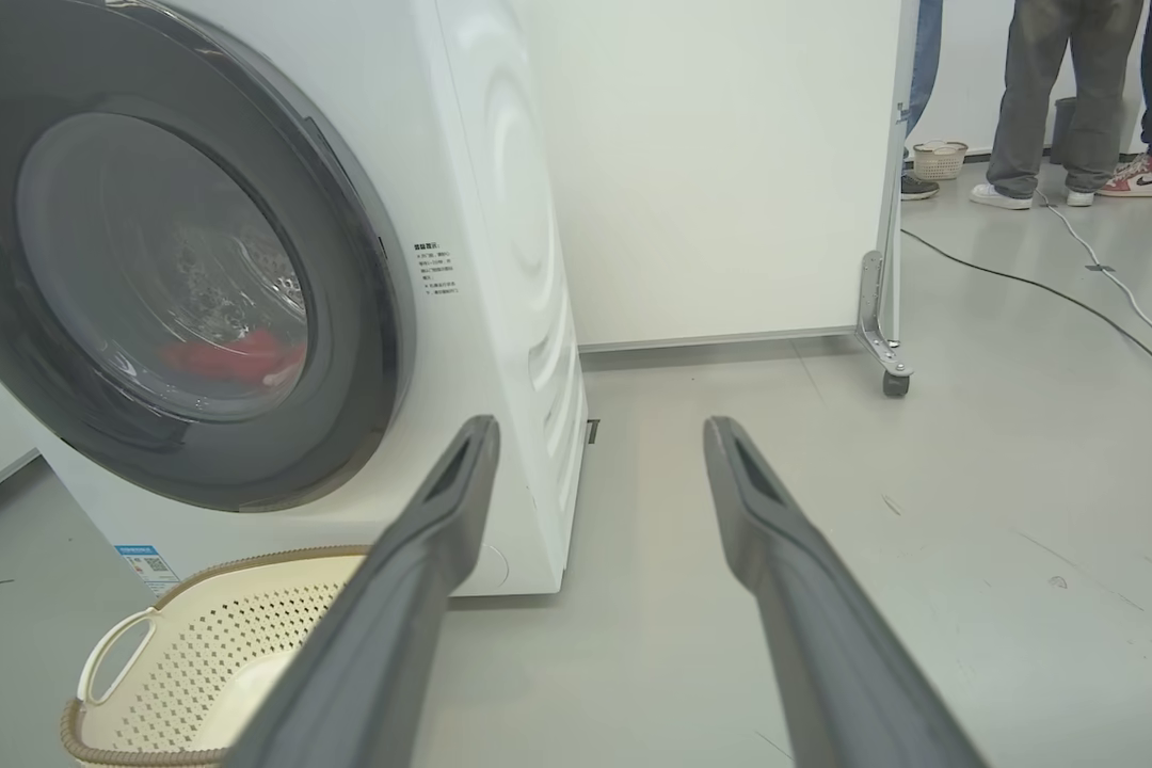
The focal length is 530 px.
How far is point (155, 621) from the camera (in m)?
0.554
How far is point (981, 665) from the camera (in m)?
0.541
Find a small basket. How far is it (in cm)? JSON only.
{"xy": [232, 622], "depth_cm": 62.2}
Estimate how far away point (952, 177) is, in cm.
234.9
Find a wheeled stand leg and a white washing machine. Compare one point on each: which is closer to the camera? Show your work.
Wheeled stand leg: pixel (885, 350), depth ≈ 102.3 cm
White washing machine: pixel (232, 222), depth ≈ 48.9 cm
Depths: 48.9 < 102.3
Closer to the camera: white washing machine
